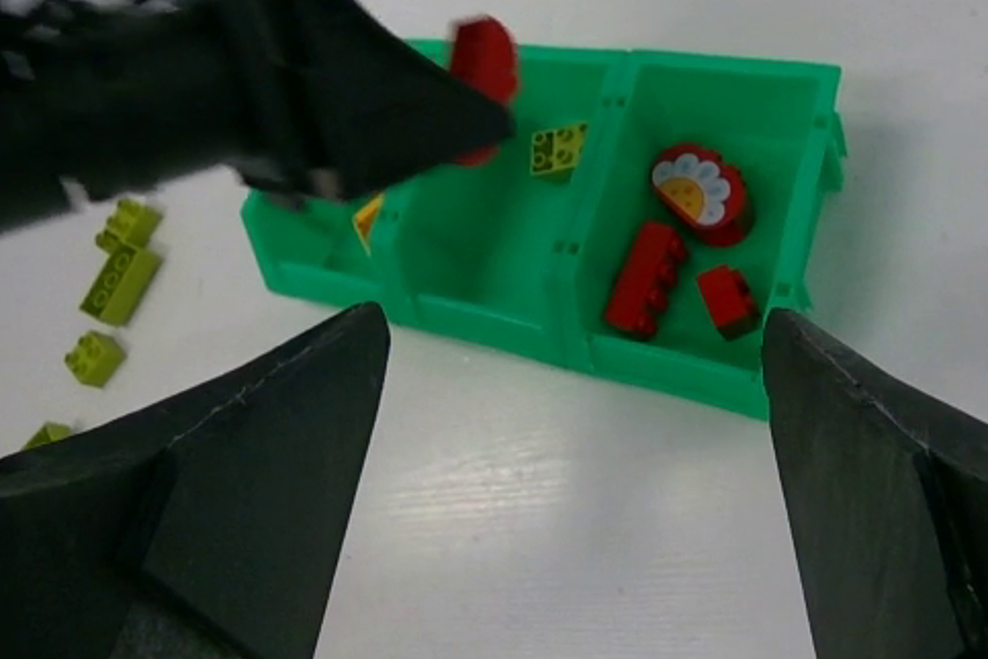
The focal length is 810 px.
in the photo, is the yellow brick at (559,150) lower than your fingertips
no
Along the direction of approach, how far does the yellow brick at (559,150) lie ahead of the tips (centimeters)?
28.8
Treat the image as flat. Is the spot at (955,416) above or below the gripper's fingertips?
below
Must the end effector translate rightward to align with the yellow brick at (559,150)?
no
